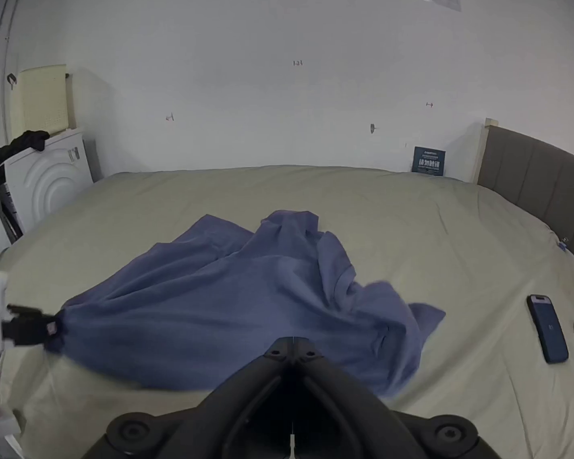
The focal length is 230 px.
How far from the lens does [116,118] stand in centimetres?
99.0

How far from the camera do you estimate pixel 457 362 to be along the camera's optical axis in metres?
0.209

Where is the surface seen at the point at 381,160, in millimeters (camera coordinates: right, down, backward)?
(446, -333, -998)

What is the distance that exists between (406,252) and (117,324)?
0.519 m

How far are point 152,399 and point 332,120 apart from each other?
1.074 m

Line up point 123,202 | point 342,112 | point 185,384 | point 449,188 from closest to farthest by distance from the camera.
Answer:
1. point 185,384
2. point 123,202
3. point 449,188
4. point 342,112

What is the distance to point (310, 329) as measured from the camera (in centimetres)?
26.2

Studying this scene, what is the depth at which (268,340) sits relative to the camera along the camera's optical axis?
10.15 inches

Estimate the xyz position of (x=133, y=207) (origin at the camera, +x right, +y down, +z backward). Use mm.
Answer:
(-494, -75, -634)

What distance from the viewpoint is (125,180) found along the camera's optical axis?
92.7 centimetres

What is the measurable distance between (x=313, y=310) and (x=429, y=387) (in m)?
0.181

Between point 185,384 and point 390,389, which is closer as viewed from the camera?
point 390,389

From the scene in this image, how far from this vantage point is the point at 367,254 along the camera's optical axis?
410 mm

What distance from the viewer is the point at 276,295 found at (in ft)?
1.027

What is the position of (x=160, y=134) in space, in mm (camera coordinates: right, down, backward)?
(-665, -505, -1029)

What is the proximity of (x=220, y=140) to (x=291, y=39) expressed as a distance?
57.4 centimetres

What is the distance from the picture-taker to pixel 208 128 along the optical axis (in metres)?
1.002

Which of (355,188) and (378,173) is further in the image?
(378,173)

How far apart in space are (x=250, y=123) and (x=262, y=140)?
0.099 meters

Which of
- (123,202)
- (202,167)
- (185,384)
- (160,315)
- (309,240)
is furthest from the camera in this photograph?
(202,167)

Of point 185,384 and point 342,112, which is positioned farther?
point 342,112

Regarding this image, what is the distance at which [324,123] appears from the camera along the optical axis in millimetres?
945

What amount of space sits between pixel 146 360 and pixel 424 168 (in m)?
1.239
